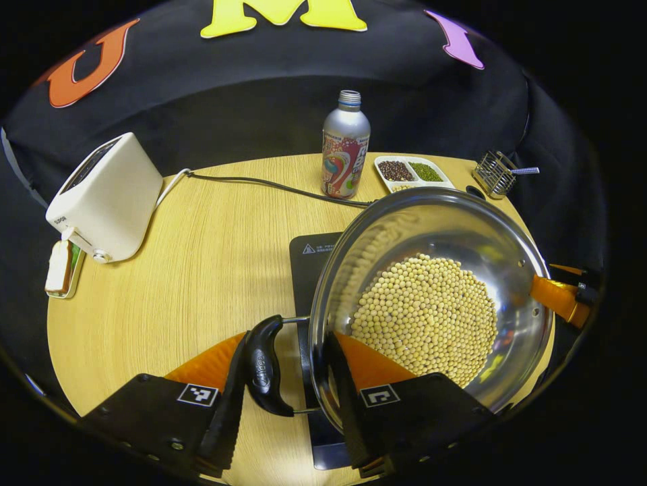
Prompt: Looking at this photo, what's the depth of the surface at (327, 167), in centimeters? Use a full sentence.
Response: In camera coordinates, the surface at (327, 167) has a depth of 27.6 centimeters.

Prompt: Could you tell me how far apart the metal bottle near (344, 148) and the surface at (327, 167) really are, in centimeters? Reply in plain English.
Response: Straight-line distance, the metal bottle near (344, 148) to the surface at (327, 167): 4.4 centimeters.

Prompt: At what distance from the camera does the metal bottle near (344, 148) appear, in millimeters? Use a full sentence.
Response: The range from the camera to the metal bottle near (344, 148) is 240 millimeters.

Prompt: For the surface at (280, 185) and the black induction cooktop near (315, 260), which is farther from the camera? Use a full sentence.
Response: Of the surface at (280, 185) and the black induction cooktop near (315, 260), the one with the larger depth is the surface at (280, 185).

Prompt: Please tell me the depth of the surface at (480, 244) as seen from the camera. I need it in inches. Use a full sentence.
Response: Looking through the camera, the surface at (480, 244) is about 7.9 inches away.

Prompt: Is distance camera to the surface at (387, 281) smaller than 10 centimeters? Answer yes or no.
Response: no

